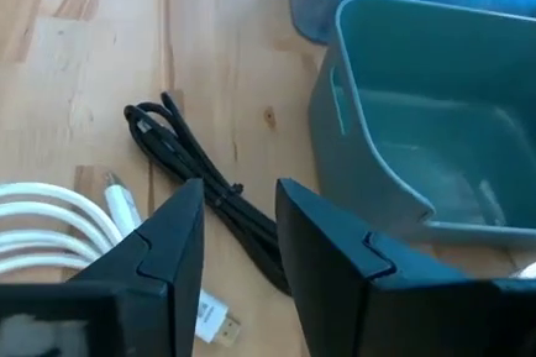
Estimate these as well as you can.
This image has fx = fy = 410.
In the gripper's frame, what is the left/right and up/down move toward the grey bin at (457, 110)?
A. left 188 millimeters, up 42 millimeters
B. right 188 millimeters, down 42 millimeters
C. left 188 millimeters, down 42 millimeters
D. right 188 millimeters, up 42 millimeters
B
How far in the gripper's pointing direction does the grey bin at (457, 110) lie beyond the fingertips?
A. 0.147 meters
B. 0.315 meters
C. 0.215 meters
C
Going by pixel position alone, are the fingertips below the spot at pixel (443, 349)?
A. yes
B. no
B
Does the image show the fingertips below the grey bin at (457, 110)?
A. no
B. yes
B
